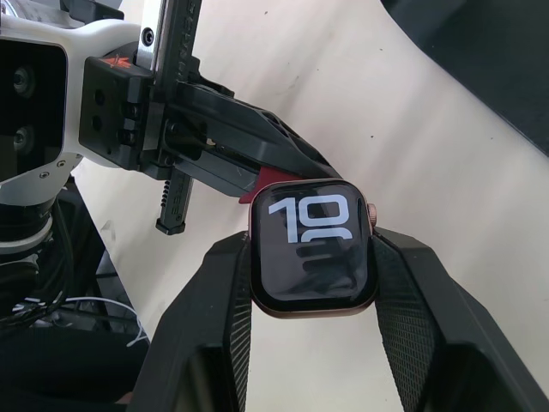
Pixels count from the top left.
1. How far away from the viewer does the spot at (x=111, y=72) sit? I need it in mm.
It's about 117 mm away.
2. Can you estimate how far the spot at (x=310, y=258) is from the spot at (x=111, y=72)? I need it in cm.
Estimated: 9.3 cm.
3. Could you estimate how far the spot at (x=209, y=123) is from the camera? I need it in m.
The camera is 0.123 m from the spot at (x=209, y=123).
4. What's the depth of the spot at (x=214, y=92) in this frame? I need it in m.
I'd estimate 0.125 m.
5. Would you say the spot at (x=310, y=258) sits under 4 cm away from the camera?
no
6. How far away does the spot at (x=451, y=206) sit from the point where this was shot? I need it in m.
0.166 m, roughly.
